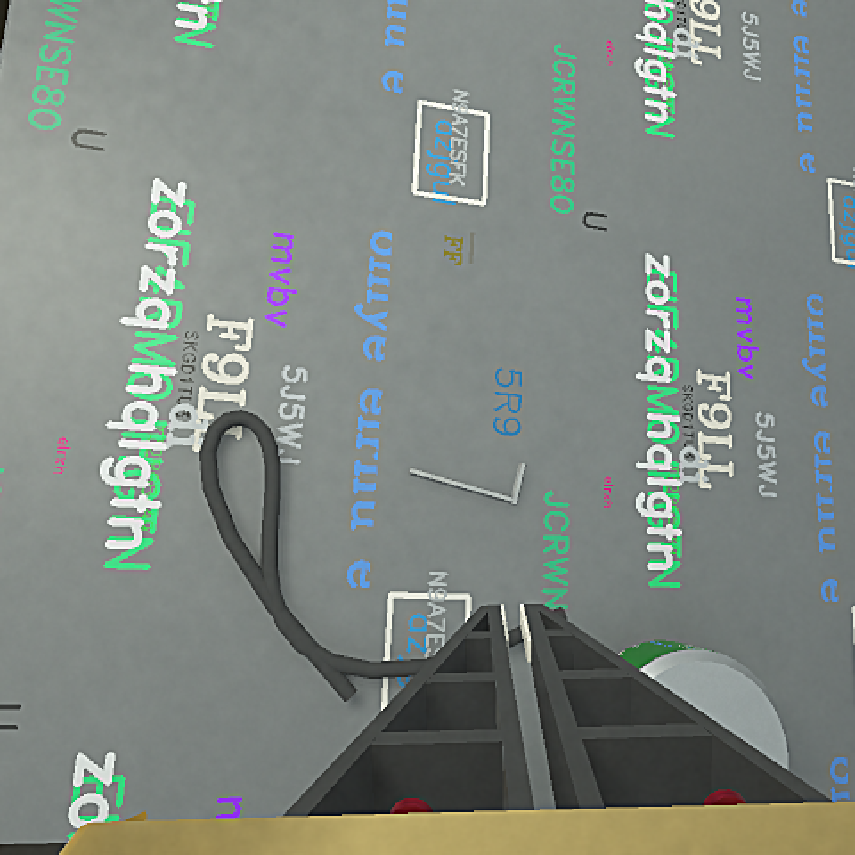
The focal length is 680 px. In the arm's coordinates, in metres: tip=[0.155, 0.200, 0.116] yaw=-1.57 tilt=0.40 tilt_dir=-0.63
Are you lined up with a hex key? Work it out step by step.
Hex key: pixel (472, 487)
Spot straight below the gripper: (417, 584)
Error right in the picture: about 0.024 m
Error up in the picture: about 0.041 m
Picture right, in the arm's axes = (cos(yaw), sin(yaw)) = (cos(-1.57), sin(-1.57)) = (0.001, -1.000)
Picture up, in the arm's axes = (-sin(yaw), cos(yaw)) = (1.000, 0.001)
Move = error right * picture right + error up * picture up = 0.024 * (0.001, -1.000) + 0.041 * (1.000, 0.001) = (0.041, -0.024) m
Target = tip + move = (0.155, 0.200) + (0.041, -0.024) = (0.196, 0.176) m
Distance to move = sqrt(0.041^2 + (-0.024)^2) = 0.048 m
Lined up (within 0.02 m)? 0.048 >= 0.02, so no
